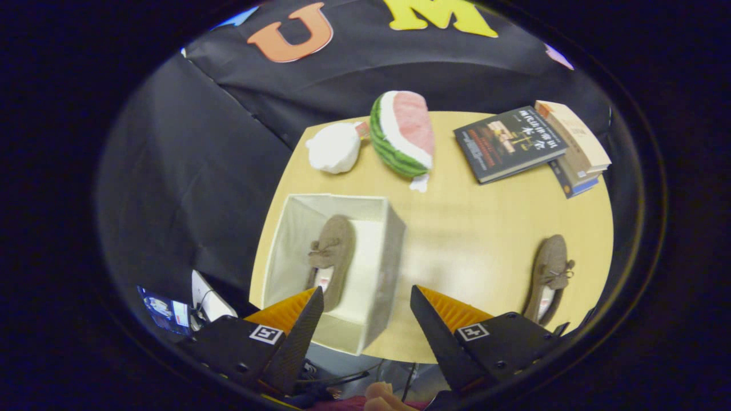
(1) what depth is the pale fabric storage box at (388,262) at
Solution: 27.1 cm.
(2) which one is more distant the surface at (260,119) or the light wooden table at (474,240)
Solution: The surface at (260,119).
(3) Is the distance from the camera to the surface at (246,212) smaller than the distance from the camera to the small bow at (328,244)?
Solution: No.
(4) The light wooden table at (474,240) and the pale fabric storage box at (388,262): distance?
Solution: 19.3 cm.
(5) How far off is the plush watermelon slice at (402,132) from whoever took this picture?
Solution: 34.8 cm.
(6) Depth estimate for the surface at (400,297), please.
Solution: 33.0 cm.
